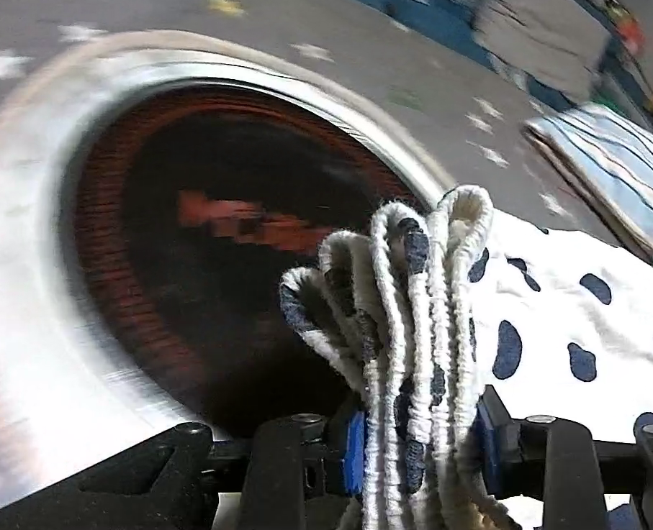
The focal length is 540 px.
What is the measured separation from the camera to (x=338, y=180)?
12.23 inches

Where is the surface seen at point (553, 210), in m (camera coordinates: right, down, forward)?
(0.195, -0.048, 0.433)

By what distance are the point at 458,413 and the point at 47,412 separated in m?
0.132

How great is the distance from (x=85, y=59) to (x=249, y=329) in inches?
6.95

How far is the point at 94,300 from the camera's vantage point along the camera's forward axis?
19.3cm

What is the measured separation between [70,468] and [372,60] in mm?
380

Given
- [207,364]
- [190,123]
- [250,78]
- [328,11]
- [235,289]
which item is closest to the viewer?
[207,364]

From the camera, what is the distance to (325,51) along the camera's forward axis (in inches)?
15.55

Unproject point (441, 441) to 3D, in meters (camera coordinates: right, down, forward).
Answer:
(0.024, 0.039, 0.112)

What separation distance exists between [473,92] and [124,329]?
16.74 inches

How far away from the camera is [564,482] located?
73 millimetres

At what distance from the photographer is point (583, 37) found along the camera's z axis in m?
1.879

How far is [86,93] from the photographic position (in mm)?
248

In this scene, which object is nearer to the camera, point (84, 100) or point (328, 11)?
point (84, 100)

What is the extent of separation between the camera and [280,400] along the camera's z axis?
0.684 ft

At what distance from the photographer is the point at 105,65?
266 millimetres

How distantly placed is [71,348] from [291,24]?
31.4 centimetres

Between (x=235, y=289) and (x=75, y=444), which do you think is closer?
(x=75, y=444)

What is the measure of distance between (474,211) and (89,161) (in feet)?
0.580

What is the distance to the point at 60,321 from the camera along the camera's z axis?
7.11 inches

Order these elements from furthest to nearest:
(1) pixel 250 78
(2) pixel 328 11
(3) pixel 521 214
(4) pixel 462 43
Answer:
1. (4) pixel 462 43
2. (2) pixel 328 11
3. (3) pixel 521 214
4. (1) pixel 250 78

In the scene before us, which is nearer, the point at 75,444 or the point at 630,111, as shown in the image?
the point at 75,444

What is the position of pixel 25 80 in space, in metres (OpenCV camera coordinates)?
(-0.156, -0.090, 0.228)
